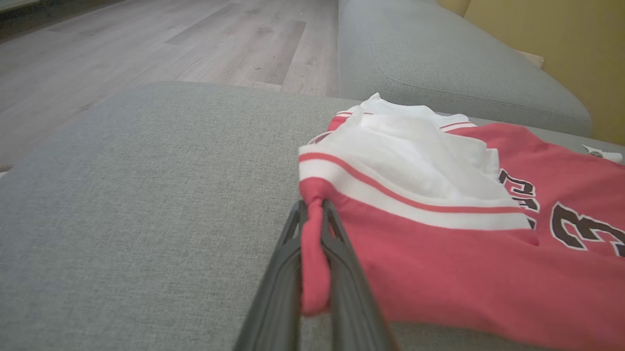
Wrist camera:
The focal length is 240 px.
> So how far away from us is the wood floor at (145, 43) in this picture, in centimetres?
131.4 centimetres.
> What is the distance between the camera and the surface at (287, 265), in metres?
0.069 metres.
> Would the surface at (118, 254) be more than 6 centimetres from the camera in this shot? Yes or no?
Yes.
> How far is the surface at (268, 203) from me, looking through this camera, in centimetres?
17.6 centimetres.
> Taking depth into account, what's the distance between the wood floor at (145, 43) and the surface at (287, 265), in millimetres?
1718 millimetres.
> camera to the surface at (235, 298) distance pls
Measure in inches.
5.0 inches.
